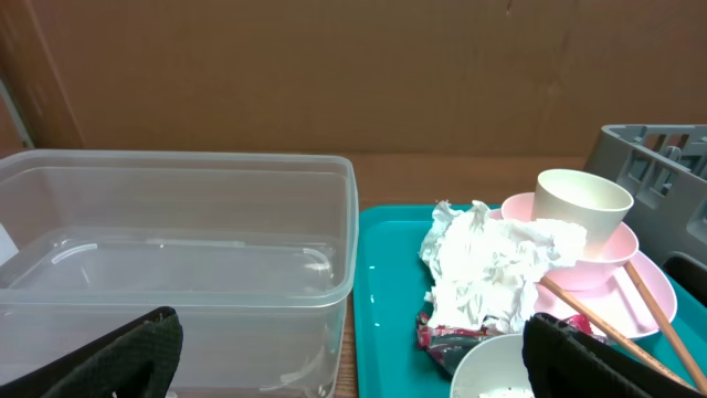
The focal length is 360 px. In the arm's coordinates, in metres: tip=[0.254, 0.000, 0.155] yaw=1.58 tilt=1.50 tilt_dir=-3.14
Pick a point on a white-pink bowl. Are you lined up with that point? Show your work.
White-pink bowl: pixel (586, 276)
Where the gripper would land if lowered straight down: below the image
Offset right in the image: about 0.202 m
Offset up in the image: about 0.163 m
Image right, in the arm's axes = (cos(yaw), sin(yaw)) = (cos(1.58), sin(1.58)) = (-0.009, 1.000)
Image up, in the arm's axes = (-sin(yaw), cos(yaw)) = (-1.000, -0.009)
Move = offset right * image right + offset up * image up = 0.202 * (-0.009, 1.000) + 0.163 * (-1.000, -0.009) = (-0.165, 0.201) m
Goal = tip + move = (0.254, 0.000) + (-0.165, 0.201) = (0.089, 0.201) m
Distance to move = sqrt((-0.165)^2 + 0.201^2) = 0.260 m
Lined up (within 0.02 m)? 0.260 >= 0.02, so no
